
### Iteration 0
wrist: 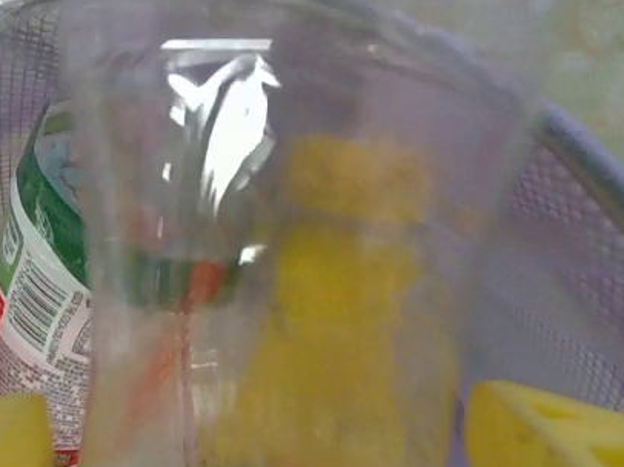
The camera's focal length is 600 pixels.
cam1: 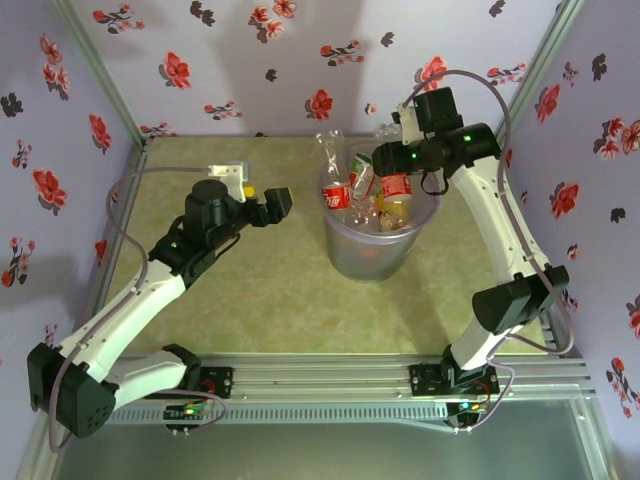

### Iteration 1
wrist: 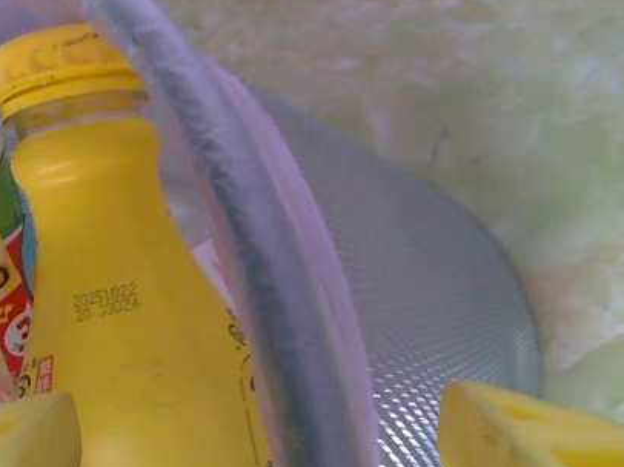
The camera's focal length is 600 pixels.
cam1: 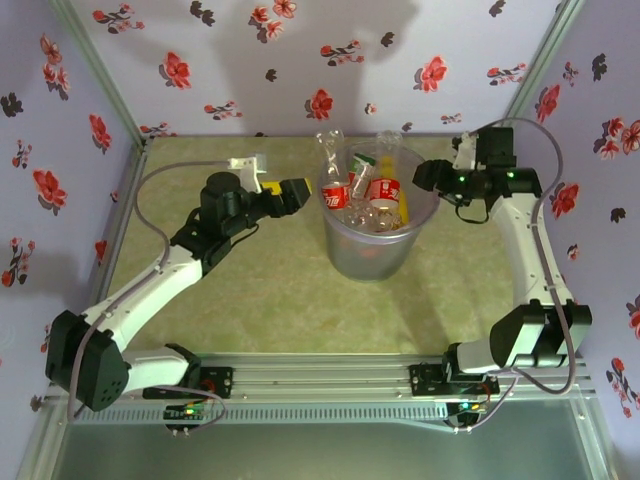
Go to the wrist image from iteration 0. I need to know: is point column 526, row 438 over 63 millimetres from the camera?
yes
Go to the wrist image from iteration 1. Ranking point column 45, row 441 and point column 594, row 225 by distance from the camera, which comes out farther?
point column 594, row 225
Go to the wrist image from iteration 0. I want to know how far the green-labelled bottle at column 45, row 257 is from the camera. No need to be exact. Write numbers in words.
one hundred twenty-nine millimetres
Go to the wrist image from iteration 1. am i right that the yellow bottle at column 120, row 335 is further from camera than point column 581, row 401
no
